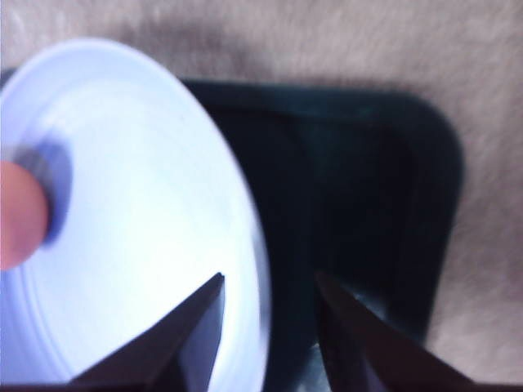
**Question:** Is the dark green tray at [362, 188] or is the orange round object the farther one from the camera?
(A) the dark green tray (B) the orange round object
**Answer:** (B)

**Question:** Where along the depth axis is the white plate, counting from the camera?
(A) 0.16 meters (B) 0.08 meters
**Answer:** (A)

